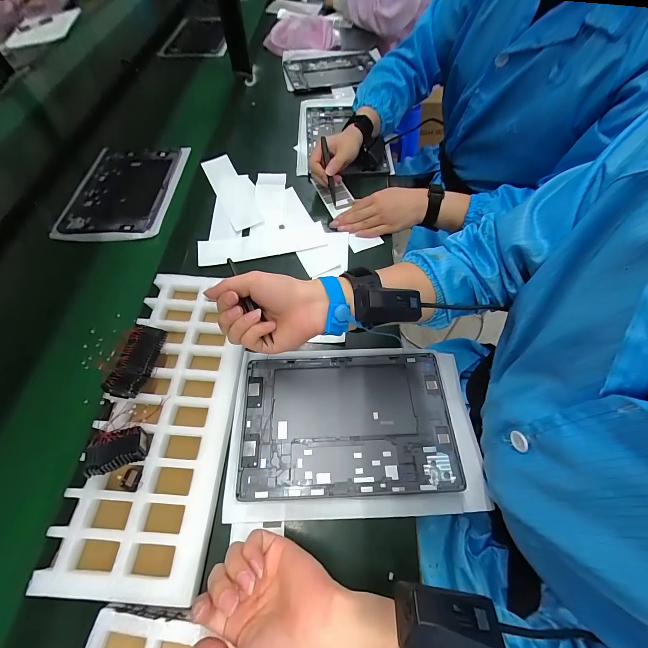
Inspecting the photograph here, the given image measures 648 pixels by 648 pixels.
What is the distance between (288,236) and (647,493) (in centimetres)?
50.1

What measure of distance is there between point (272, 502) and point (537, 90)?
0.65 meters

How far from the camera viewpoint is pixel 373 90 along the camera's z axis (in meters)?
0.59

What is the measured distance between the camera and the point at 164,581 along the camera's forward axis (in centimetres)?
28.9

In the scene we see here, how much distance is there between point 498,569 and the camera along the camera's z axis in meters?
0.37

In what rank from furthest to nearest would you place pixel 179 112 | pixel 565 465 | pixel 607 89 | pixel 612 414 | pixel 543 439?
1. pixel 179 112
2. pixel 607 89
3. pixel 543 439
4. pixel 565 465
5. pixel 612 414

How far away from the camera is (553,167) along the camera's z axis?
1.577 feet

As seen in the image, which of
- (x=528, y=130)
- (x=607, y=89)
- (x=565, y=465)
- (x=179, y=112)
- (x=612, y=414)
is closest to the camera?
(x=612, y=414)

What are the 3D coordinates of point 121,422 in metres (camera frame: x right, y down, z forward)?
(-0.236, 0.115, 0.358)

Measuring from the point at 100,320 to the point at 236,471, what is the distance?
49.6 cm

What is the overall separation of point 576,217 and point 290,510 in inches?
15.49

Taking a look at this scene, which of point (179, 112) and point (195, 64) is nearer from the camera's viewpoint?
point (195, 64)

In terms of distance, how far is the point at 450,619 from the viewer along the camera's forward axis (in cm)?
19.7

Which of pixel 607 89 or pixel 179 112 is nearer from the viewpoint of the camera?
pixel 607 89

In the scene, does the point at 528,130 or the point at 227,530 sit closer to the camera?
the point at 227,530

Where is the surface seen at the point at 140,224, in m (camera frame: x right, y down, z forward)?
(-0.330, -0.179, 0.554)

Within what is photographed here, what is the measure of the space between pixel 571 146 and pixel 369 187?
325mm

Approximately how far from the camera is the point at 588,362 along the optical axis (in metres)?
0.24

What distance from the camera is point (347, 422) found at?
0.38 m

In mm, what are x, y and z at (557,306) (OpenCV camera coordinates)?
(204, -15, 270)

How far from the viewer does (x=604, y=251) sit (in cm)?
23.1

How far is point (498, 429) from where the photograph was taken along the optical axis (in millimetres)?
332

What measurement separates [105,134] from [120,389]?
103.2 centimetres
